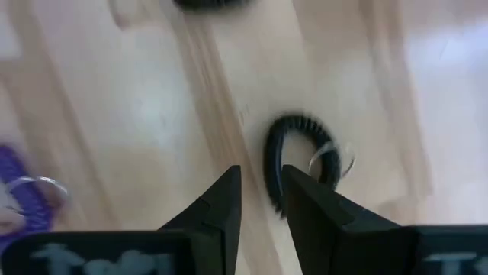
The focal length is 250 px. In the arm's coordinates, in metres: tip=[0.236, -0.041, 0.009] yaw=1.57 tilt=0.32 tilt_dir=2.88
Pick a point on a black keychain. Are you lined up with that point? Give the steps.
Black keychain: pixel (293, 153)
Going straight down, the gripper lands at: (259, 171)
Gap right in the picture ≈ 0.019 m
Gap up in the picture ≈ 0.009 m
Picture right, in the arm's axes = (cos(yaw), sin(yaw)) = (cos(1.57), sin(1.57)) = (0.001, 1.000)
Picture up, in the arm's axes = (-sin(yaw), cos(yaw)) = (-1.000, 0.001)
Move = gap right × picture right + gap up × picture up = 0.019 × (0.001, 1.000) + 0.009 × (-1.000, 0.001) = (-0.009, 0.019) m
New position = tip + move = (0.236, -0.041) + (-0.009, 0.019) = (0.227, -0.022) m
Length of the move = √((-0.009)² + 0.019²) = 0.021 m
Lined up (within 0.02 m)? 0.021 ≥ 0.02, so no
